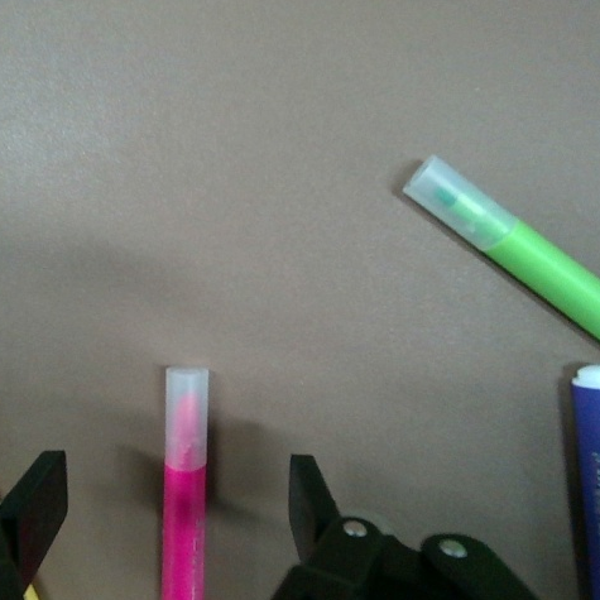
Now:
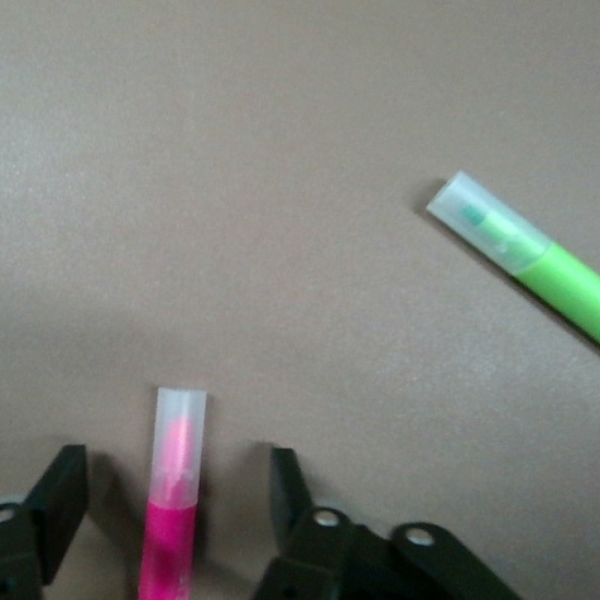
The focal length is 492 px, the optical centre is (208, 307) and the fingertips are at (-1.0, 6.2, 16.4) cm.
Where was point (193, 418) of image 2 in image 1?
[199, 395]
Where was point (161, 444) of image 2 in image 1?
[171, 417]
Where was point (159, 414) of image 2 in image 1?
[168, 393]
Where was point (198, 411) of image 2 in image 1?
[203, 388]
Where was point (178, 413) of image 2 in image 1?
[185, 392]
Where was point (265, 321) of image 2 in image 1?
[258, 303]
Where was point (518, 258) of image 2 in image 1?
[486, 237]
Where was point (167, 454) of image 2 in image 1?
[177, 426]
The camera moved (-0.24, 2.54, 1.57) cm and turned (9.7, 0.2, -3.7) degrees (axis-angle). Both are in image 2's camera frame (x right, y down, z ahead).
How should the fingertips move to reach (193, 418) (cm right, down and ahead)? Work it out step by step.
Match in image 1: (199, 395)
Lens distortion: small
Without the rotation = (199, 395) rotated by (-9.7, -0.2, 3.7) degrees = (188, 484)
Parallax in y = 484 − 418 = 66 px
Pixels from centre = 484 − 307 = 177 px
Depth = (focal length × move down − pixels from centre × move ahead) ÷ parallax = (492 × 2.54 − 177 × 1.57) ÷ 66 = (1249.68 − 277.89) ÷ 66 = 971.79 ÷ 66 = 14.7 cm
Right of the camera = (x − centre x) × depth ÷ focal length = (193 − 208) × 14.7 ÷ 492 = -0.4 cm
Down from the camera = (y − centre y) × depth ÷ focal length = (418 − 307) × 14.7 ÷ 492 = 3.3 cm
Offset = (right, down, depth) − fingertips = (-0.4, 3.3, 14.7) − (-1.0, 6.2, 16.4) = (0.6, -2.9, -1.7) cm
Between the fingers? no
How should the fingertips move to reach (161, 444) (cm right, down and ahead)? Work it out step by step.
Match in image 1: (171, 417)
Lens distortion: small
Without the rotation = (171, 417) rotated by (-9.7, -0.2, 3.7) degrees = (157, 506)
Parallax in y = 506 − 444 = 62 px
Pixels from centre = 506 − 307 = 199 px
Depth = (focal length × move down − pixels from centre × move ahead) ÷ parallax = (492 × 2.54 − 199 × 1.57) ÷ 62 = (1249.68 − 312.43) ÷ 62 = 937.25 ÷ 62 = 15.1 cm
Right of the camera = (x − centre x) × depth ÷ focal length = (161 − 208) × 15.1 ÷ 492 = -1.4 cm
Down from the camera = (y − centre y) × depth ÷ focal length = (444 − 307) × 15.1 ÷ 492 = 4.2 cm
Offset = (right, down, depth) − fingertips = (-1.4, 4.2, 15.1) − (-1.0, 6.2, 16.4) = (-0.4, -2.0, -1.3) cm
Between the fingers? no
